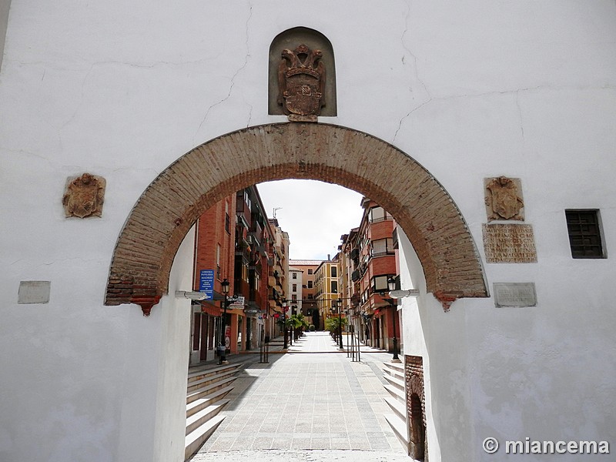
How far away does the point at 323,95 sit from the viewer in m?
4.65

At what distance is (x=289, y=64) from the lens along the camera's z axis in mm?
4688

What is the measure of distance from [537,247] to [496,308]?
72 cm

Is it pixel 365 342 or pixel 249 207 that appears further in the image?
pixel 365 342

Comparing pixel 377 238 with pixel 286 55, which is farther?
pixel 377 238

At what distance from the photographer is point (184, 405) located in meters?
5.23

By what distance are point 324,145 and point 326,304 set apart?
65.9m

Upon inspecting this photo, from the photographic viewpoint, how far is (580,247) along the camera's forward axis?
14.1 feet

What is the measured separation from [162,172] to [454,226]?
284cm

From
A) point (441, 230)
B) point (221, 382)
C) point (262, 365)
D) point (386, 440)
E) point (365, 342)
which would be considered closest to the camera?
point (441, 230)

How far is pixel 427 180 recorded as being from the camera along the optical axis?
14.3 ft

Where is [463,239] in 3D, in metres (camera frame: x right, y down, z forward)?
(1.47, 0.08, 4.22)

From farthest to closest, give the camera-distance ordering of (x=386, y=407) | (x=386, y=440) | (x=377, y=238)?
(x=377, y=238), (x=386, y=407), (x=386, y=440)

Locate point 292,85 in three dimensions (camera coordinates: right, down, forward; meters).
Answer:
(-0.15, -1.49, 4.61)

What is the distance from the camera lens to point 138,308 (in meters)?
4.07

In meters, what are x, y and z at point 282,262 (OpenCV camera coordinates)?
(-2.86, 3.56, 51.28)

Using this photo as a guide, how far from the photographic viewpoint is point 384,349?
2475 cm

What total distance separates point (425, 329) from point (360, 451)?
7.55 feet

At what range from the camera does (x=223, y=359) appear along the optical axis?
14844 mm

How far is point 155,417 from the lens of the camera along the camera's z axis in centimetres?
398

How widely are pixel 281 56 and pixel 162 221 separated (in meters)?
2.12

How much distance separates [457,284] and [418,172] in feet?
3.74

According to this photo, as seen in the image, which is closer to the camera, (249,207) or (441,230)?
(441,230)
